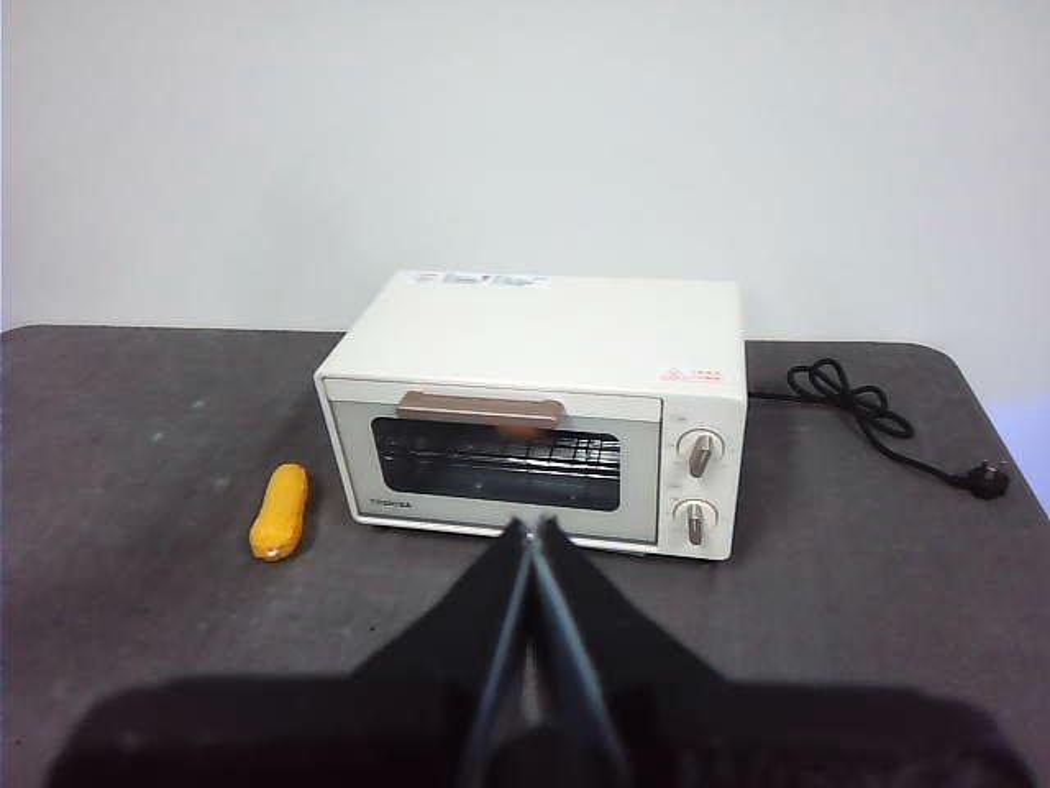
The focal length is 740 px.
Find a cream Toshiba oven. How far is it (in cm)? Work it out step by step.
Pixel: (489, 398)
Edge pixels: (320, 398), (743, 422)
Apparent size = sqrt((743 - 320)^2 + (422 - 398)^2) = 424 px
True size ≈ 35.2 cm
Distance from the camera = focal length * true size / apparent size = 740 * 35.2 / 424 = 61.4 cm
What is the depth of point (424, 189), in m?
0.967
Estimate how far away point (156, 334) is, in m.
1.104
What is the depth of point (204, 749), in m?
0.052
